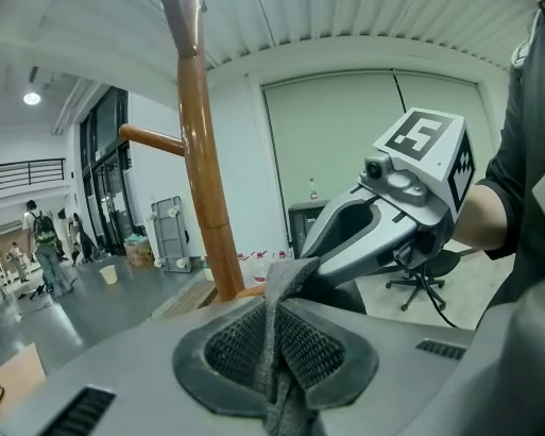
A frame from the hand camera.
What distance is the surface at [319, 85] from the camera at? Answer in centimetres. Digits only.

167.5

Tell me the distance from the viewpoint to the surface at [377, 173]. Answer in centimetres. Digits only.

13.7

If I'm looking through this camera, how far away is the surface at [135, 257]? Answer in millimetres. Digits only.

2435

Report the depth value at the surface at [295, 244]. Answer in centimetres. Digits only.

140.4

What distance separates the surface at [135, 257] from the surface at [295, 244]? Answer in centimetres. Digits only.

303.8

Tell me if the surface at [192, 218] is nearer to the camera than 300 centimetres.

Yes

